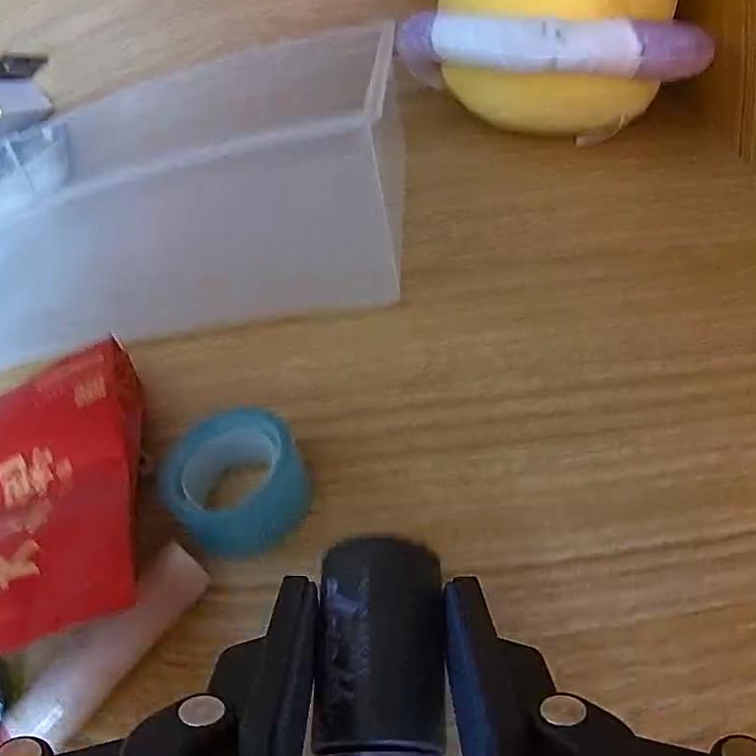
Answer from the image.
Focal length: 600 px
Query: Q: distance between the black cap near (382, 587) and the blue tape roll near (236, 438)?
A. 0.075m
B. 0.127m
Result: A
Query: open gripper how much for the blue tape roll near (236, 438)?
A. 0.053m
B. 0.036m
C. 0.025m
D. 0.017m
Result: B
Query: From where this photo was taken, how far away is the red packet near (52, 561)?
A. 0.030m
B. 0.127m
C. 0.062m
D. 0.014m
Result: B
